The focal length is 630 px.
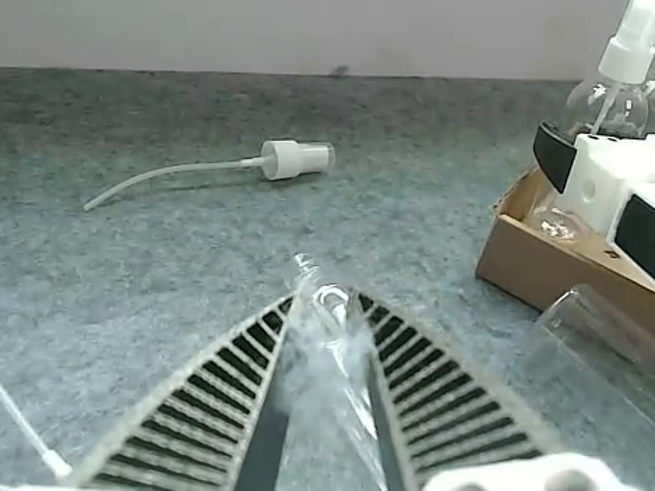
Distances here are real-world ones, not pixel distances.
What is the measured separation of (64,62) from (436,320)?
0.308 meters

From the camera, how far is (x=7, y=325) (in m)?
0.261

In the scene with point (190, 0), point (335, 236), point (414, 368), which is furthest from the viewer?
point (190, 0)

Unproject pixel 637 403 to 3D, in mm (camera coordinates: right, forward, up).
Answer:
(142, 290, -72)

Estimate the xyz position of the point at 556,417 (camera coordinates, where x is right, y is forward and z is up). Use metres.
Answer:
(0.099, 0.276, -0.075)

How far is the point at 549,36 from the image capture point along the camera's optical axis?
549mm

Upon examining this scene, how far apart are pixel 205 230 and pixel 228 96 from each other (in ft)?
0.484

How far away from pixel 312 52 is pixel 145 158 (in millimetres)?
180

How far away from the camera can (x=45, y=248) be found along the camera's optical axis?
29.8 cm

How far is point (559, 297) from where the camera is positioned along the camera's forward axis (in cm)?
28.5

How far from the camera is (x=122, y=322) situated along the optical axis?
0.273 meters

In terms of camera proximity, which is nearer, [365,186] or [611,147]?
[611,147]

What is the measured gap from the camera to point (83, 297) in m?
0.280

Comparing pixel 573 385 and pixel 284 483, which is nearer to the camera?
pixel 284 483

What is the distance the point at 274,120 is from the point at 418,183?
0.357 feet

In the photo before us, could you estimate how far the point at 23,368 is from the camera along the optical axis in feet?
0.811

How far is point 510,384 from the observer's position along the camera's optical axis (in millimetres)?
285

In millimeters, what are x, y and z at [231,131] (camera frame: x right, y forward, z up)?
(-63, 408, 74)

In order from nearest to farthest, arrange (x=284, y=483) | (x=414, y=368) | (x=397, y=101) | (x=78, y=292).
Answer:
(x=414, y=368), (x=284, y=483), (x=78, y=292), (x=397, y=101)

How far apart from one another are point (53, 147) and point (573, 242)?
31.0 centimetres

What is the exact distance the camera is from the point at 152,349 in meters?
0.265

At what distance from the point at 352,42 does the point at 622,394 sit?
1.066ft
